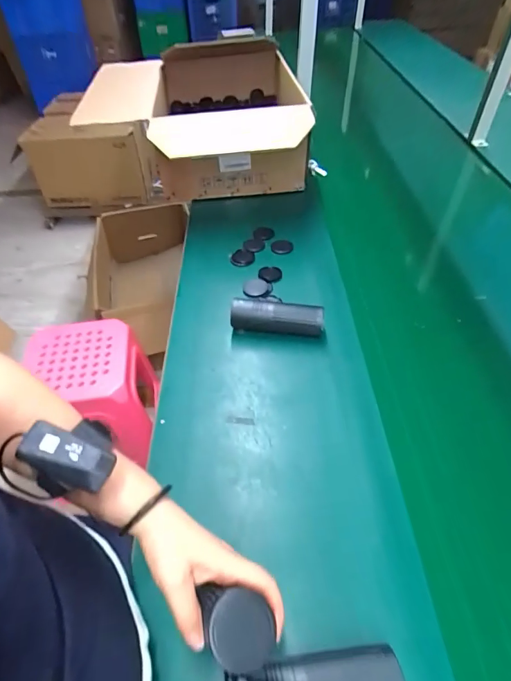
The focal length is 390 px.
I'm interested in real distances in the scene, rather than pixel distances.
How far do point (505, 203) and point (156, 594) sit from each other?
1493 mm

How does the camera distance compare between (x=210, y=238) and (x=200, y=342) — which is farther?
(x=210, y=238)

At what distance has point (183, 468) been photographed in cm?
56.0

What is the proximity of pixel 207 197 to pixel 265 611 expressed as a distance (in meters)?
1.010

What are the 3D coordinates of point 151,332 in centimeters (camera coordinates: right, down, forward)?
(-36.6, -2.9, 134.3)

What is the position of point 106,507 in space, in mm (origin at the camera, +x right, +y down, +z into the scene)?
(-128, 142, 326)

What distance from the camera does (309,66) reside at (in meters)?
1.277

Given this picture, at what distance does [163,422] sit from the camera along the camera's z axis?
1.994 ft

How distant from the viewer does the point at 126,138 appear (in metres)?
1.997

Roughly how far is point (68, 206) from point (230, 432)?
7.397ft

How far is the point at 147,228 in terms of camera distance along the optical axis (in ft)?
5.994

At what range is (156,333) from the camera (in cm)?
134.4

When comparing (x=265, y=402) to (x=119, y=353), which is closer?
(x=265, y=402)

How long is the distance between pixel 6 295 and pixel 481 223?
2183mm

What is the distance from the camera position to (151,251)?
191.4 cm

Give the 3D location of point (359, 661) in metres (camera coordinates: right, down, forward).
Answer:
(0.096, 0.306, 0.389)

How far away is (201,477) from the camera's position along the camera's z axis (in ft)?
1.811

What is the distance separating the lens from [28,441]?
0.933 ft

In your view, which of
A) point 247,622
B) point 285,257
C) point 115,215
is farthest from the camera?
point 115,215

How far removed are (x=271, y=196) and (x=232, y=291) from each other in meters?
0.412

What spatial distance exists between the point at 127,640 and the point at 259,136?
1006mm

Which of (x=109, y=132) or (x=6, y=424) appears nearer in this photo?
(x=6, y=424)

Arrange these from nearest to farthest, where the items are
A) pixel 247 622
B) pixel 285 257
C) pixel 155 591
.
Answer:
pixel 247 622, pixel 155 591, pixel 285 257
